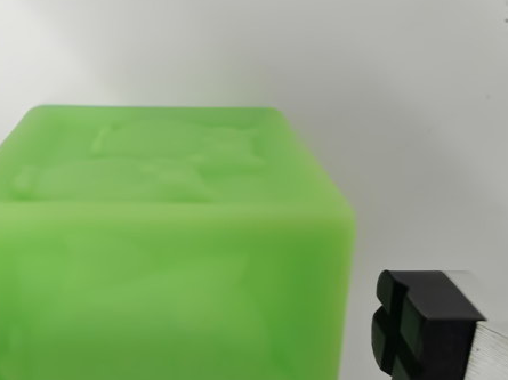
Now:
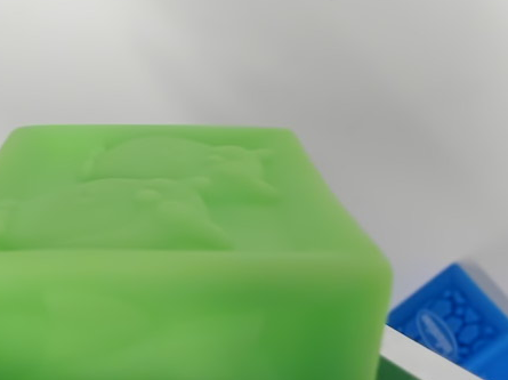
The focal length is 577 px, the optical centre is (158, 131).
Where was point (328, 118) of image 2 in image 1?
[480, 235]
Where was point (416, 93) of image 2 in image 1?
out of view
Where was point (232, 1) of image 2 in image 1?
[312, 24]
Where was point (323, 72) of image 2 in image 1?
[478, 155]
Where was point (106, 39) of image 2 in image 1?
[72, 94]
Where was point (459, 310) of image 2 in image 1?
out of view
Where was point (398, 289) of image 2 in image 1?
out of view
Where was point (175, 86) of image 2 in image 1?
hidden
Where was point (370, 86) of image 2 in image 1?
out of view
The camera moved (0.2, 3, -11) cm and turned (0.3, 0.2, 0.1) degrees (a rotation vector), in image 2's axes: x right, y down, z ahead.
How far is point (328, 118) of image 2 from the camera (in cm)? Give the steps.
Same point in image 1: (480, 235)
Lens distortion: small
With the camera's turn undone = (480, 235) rotated by (-0.3, -0.2, -0.1) degrees = (478, 237)
Parallax in x = 478 - 328 = 150 px
Pixels from centre = 478 - 158 = 320 px
Depth = (focal length * move right - pixels from centre * move ahead) / parallax = (577 * 0.2 - 320 * (-11)) / 150 = (115.4 - (-3520)) / 150 = 3635.4 / 150 = 24.2 cm
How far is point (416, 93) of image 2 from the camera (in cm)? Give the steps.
Same point in image 1: out of view, so can't triangulate
Depth by eye ≈ 24.0 cm
